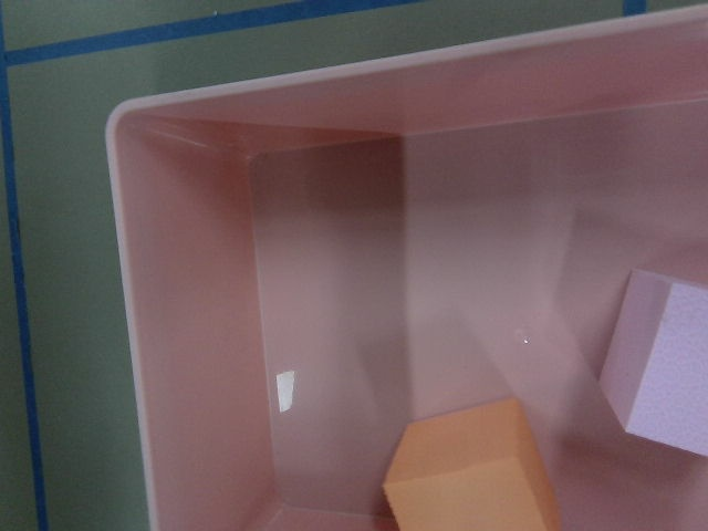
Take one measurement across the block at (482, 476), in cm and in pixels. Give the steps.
True size ~ 8.0 cm
Edge pixels: (389, 500), (541, 462)
Apparent size = sqrt((541 - 389)**2 + (500 - 462)**2) = 157 px
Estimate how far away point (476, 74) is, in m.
0.188
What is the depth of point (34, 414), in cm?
38.2
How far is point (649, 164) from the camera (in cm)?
24.2
